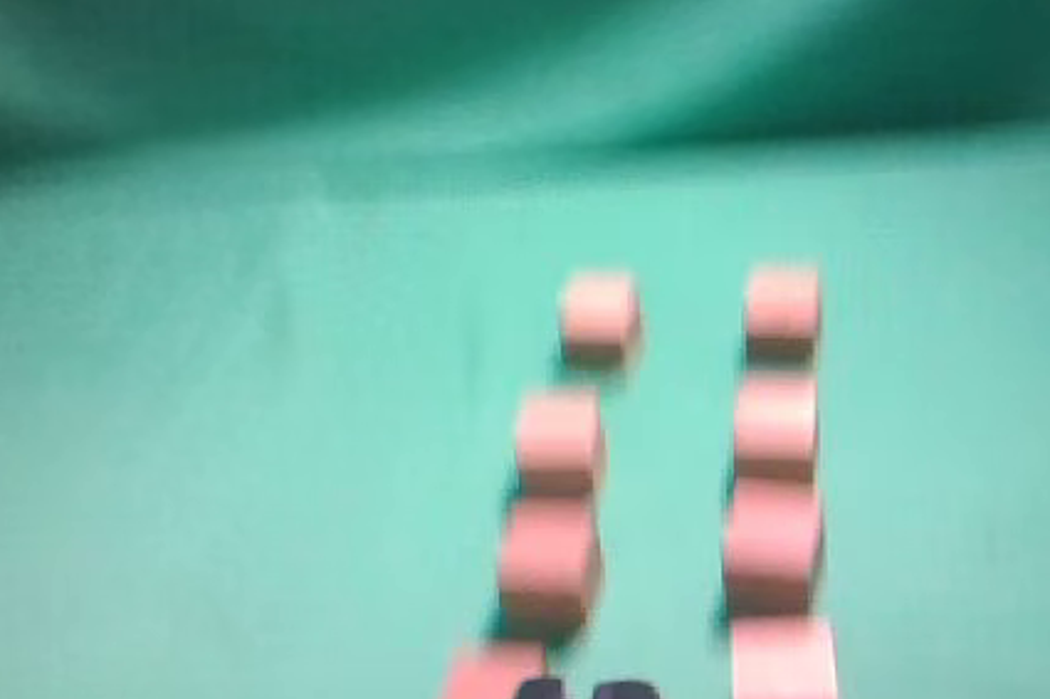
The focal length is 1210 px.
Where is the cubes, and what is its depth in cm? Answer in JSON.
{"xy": [774, 544], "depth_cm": 39.5}
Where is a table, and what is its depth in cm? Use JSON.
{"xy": [109, 598], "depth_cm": 44.6}
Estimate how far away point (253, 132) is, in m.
0.720
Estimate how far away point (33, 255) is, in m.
0.670
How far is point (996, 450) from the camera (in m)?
0.450
